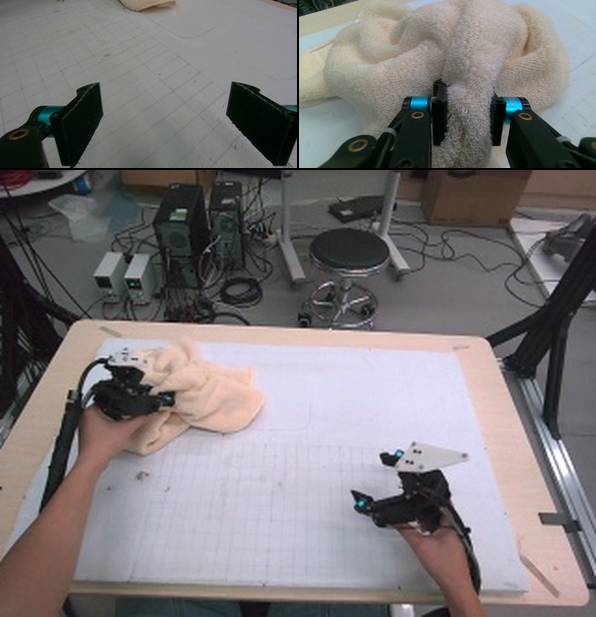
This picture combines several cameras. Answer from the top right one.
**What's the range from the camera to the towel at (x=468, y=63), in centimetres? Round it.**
9 centimetres.

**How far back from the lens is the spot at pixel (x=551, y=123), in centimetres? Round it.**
16 centimetres.

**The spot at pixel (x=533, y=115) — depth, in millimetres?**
73 millimetres.

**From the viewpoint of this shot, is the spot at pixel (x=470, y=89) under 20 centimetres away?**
Yes.

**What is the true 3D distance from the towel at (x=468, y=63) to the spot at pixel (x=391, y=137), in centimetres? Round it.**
6 centimetres.

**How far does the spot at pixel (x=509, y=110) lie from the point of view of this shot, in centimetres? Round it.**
8 centimetres.

